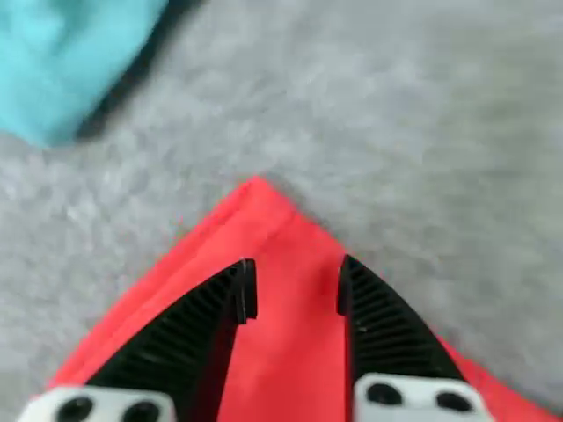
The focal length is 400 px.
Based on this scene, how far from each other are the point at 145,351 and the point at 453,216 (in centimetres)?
11.5

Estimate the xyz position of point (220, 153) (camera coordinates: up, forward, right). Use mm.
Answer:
(18, 133, -17)

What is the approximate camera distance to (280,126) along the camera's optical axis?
13.2 cm

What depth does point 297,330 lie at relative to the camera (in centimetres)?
16.1

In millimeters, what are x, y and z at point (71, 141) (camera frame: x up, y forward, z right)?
(21, 129, -64)

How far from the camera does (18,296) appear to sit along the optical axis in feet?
0.482

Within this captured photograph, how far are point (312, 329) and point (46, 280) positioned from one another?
0.334 feet

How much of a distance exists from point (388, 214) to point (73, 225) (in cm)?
11.1

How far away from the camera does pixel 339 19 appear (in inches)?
4.84

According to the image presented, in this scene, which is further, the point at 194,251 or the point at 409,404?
the point at 194,251

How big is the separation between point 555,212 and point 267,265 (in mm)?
109

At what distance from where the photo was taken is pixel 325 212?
14.4 centimetres

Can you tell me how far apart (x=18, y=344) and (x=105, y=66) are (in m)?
0.112

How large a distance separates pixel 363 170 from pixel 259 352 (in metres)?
0.085

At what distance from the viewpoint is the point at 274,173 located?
0.451 feet

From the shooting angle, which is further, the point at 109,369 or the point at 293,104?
the point at 293,104

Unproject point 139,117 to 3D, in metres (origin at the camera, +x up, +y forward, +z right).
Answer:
(0.028, 0.127, -0.042)

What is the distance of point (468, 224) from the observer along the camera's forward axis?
0.149m

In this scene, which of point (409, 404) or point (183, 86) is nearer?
point (409, 404)

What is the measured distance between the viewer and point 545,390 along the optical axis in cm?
18.3

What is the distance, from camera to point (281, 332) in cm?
16.1
